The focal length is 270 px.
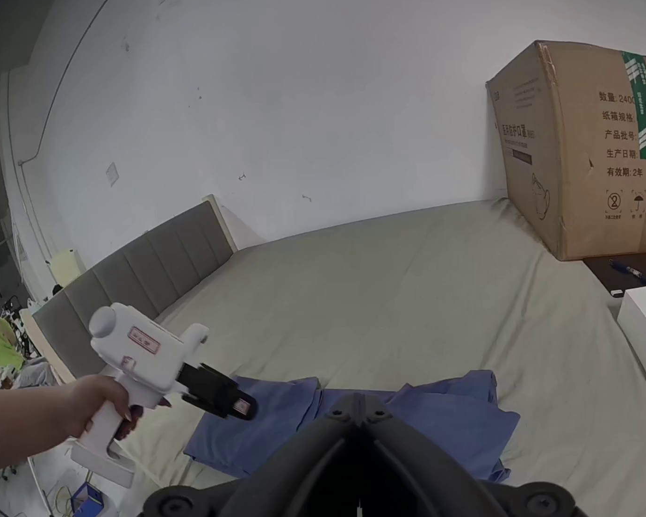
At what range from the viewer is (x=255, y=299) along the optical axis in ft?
2.708

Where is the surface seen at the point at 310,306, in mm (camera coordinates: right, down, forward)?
(-33, 119, 655)

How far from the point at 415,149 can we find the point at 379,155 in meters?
0.161

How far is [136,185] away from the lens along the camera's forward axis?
1744 mm

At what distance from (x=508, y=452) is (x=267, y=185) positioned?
1.417m

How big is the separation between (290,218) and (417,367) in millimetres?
1152

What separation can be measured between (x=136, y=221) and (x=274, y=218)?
1.422 metres

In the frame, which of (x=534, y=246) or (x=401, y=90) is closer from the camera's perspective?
(x=534, y=246)

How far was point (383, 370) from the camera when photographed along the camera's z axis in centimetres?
38.5

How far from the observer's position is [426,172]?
1.052 metres

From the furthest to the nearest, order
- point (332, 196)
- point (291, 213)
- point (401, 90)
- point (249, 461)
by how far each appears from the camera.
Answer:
point (291, 213), point (332, 196), point (401, 90), point (249, 461)

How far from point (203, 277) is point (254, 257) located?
33.8 centimetres

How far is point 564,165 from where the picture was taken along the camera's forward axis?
370mm

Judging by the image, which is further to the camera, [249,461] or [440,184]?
[440,184]

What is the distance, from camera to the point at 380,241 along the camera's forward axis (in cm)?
90.1

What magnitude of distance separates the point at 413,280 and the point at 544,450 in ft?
1.511

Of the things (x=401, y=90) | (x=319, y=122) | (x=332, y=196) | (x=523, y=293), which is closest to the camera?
(x=523, y=293)

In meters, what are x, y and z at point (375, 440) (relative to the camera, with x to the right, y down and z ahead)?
(0.015, 0.056, 0.068)

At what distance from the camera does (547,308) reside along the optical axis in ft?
1.150

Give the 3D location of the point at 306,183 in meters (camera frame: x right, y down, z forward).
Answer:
(-0.084, -0.371, 1.285)

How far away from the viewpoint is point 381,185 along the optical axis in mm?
1155

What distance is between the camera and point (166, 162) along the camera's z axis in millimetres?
1546

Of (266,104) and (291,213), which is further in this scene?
(291,213)
